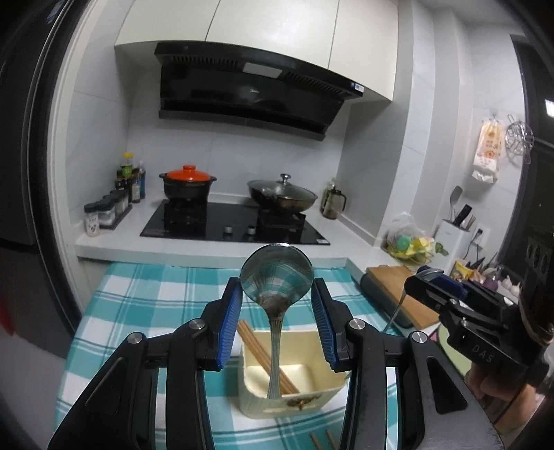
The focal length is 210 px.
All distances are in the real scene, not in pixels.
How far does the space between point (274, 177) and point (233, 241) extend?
1.899ft

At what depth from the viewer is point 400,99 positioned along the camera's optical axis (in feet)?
2.424

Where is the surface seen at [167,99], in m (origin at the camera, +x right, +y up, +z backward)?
(-0.487, 0.586, -0.743)

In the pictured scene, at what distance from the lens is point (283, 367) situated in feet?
1.250

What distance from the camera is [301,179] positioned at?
1241 millimetres

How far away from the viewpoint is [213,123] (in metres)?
0.980

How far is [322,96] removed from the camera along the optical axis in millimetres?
866

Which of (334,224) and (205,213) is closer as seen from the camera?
(205,213)

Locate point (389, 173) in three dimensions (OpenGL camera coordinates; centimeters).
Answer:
(52.6, 25.4, -86.2)

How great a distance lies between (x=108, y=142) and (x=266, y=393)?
1033 millimetres

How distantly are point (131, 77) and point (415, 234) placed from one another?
1516mm

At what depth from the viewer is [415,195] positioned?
0.905 meters

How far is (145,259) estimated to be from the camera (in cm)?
58.1

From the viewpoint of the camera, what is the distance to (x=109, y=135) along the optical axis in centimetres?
64.8

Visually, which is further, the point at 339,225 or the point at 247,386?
the point at 339,225

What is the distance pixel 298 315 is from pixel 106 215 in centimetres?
74.0

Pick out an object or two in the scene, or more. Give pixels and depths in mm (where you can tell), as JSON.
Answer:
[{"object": "checked table", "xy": [144, 297], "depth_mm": 471}, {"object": "cream utensil box", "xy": [294, 380]}]

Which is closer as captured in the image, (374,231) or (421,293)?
(421,293)
